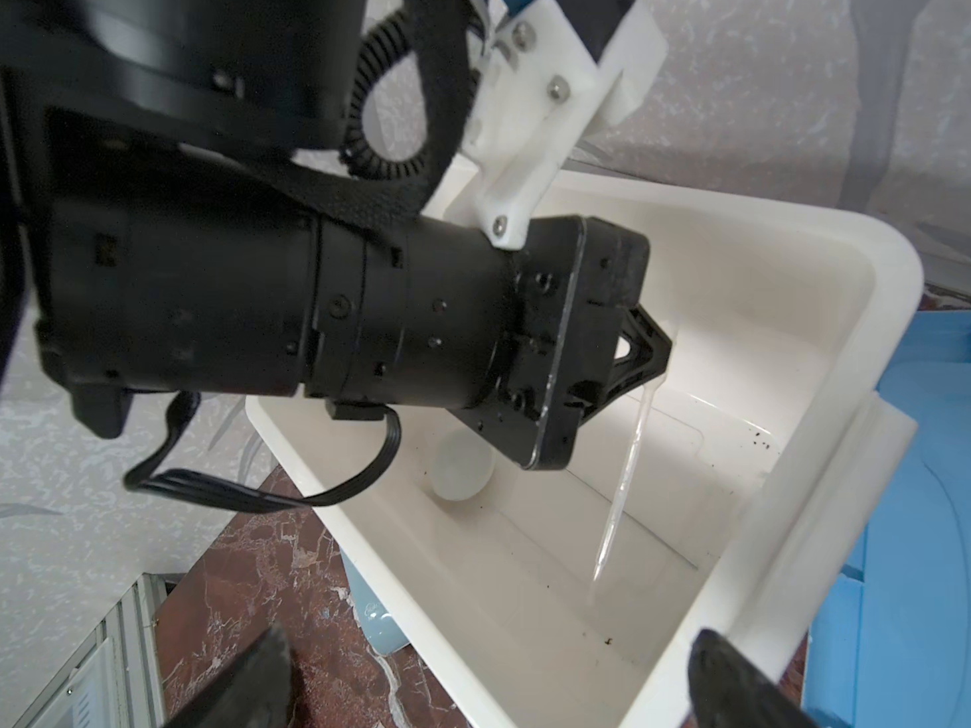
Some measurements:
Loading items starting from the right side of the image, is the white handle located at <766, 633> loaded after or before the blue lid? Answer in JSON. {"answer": "after"}
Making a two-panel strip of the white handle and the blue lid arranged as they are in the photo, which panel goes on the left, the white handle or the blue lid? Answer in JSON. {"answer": "the white handle"}
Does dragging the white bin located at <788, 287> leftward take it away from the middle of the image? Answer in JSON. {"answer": "no"}
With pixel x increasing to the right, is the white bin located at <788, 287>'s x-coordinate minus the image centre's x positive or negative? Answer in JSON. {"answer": "positive"}
